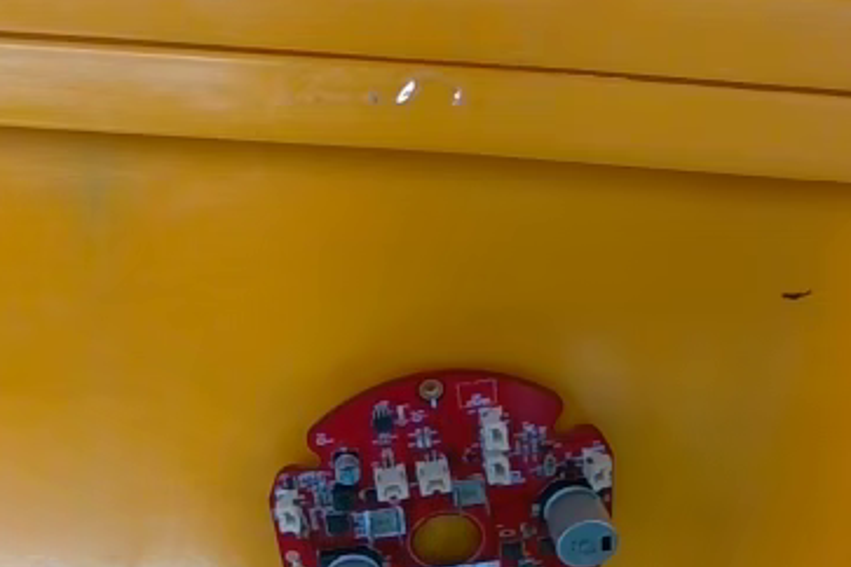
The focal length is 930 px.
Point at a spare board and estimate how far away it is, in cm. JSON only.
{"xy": [444, 504], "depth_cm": 24.9}
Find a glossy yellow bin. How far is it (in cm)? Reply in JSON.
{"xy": [334, 26], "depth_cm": 15.7}
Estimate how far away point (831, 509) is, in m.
0.263
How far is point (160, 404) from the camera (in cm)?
25.0
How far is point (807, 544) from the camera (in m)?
0.266
